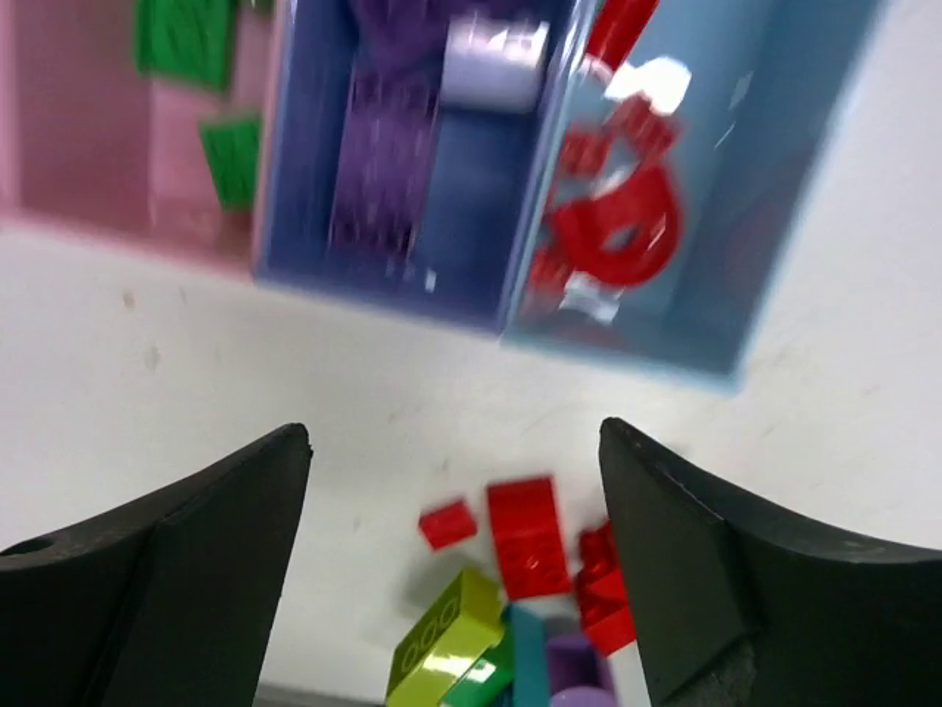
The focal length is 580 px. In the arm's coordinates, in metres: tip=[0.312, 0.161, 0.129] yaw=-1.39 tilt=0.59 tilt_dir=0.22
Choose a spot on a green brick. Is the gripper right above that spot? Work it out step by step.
Green brick: at (184, 37)
Where the gripper would land: (468, 335)
Offset right in the picture ≈ -0.096 m
Offset up in the picture ≈ 0.112 m
Picture right, in the arm's axes = (cos(yaw), sin(yaw)) = (cos(-1.39), sin(-1.39)) = (0.180, -0.984)
Picture up, in the arm's axes = (-sin(yaw), cos(yaw)) = (0.984, 0.180)
Move = offset right * picture right + offset up * picture up = -0.096 * (0.180, -0.984) + 0.112 * (0.984, 0.180) = (0.093, 0.115) m
Goal = tip + move = (0.312, 0.161) + (0.093, 0.115) = (0.405, 0.276) m
Distance to move = sqrt(0.093^2 + 0.115^2) = 0.148 m
Lined up (within 0.02 m)? 0.148 >= 0.02, so no
